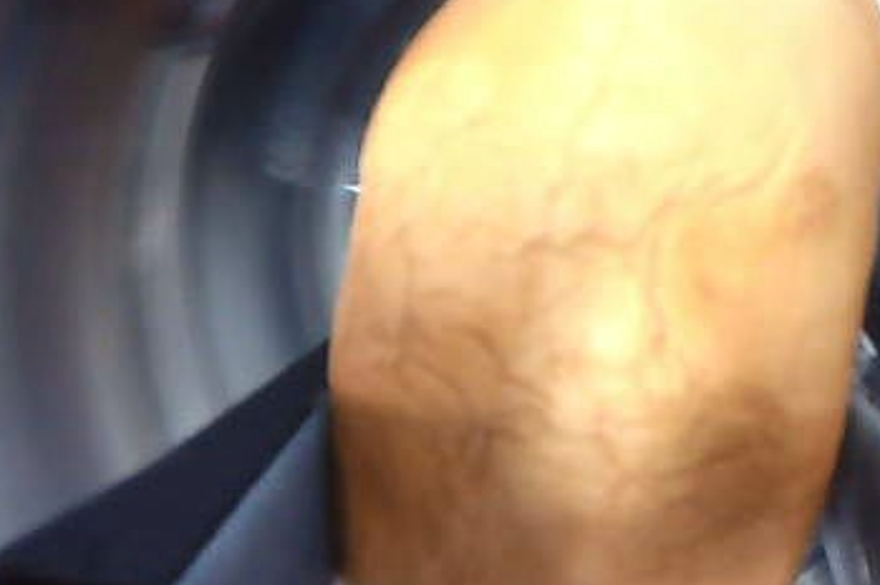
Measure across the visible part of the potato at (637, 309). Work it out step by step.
True span ~ 5.0 cm
Endpoints: (347, 264), (855, 343)
Span in the image = sqrt((855 - 347)**2 + (343 - 264)**2) = 514 px
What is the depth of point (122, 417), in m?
0.19
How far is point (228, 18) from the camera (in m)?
0.20
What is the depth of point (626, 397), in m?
0.10
